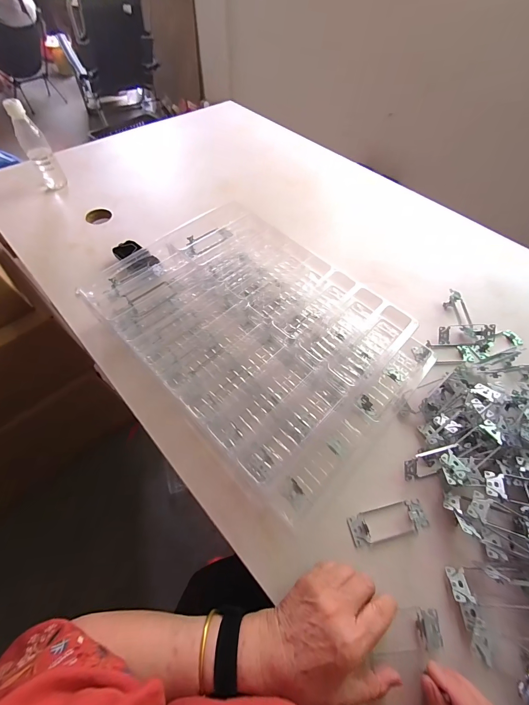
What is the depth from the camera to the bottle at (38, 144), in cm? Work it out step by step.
Edges: (6, 98), (61, 189)
Actual size across the line of sight ≈ 25.4 cm
Size in the image = √((61 − 6)² + (189 − 98)²) = 106 px
Focal length ≈ 280 px
Distance from the camera = focal length × actual size ÷ size in the image = 280 × 25.4 ÷ 106 = 67.1 cm
